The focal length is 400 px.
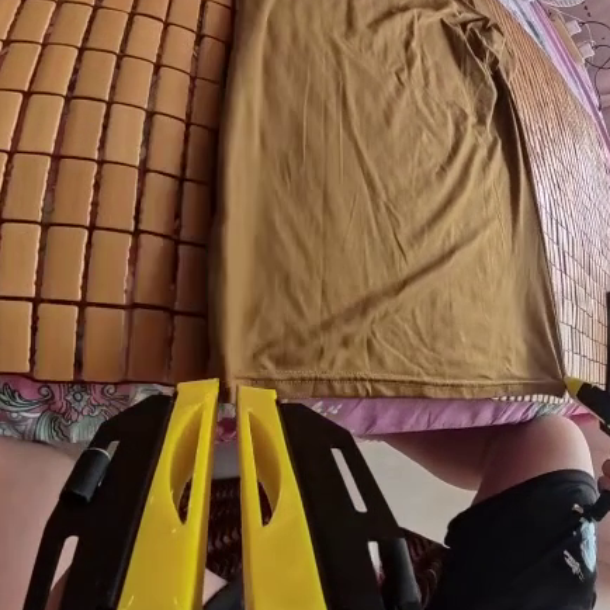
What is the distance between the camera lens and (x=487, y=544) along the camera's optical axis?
437mm

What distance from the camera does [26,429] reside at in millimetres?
203

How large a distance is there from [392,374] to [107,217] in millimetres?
261

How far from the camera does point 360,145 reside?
1.195 ft

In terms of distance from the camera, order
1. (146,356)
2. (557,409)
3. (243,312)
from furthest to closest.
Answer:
(557,409) > (243,312) > (146,356)

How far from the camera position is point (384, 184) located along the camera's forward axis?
14.79 inches

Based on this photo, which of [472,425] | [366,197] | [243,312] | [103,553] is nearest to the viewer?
[103,553]

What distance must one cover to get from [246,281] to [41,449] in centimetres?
18.2

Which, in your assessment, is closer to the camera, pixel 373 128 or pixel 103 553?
pixel 103 553

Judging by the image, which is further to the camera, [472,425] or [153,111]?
[472,425]

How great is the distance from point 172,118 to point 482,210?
1.287 feet

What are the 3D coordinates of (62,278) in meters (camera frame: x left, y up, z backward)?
(0.137, 0.020, -0.200)

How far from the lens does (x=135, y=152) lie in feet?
0.776

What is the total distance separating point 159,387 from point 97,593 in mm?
191

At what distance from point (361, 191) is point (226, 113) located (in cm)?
13.6

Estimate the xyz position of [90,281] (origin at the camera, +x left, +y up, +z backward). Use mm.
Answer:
(122, 17, -208)

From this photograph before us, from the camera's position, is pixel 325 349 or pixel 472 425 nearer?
pixel 325 349

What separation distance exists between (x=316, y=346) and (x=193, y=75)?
23.1 centimetres

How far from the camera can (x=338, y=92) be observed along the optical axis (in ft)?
1.179

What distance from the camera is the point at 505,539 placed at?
0.432 m

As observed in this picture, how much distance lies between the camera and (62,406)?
0.681 ft

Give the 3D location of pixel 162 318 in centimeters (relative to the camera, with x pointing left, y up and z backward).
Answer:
(8.7, -0.6, -23.3)

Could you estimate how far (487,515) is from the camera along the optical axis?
1.575 ft
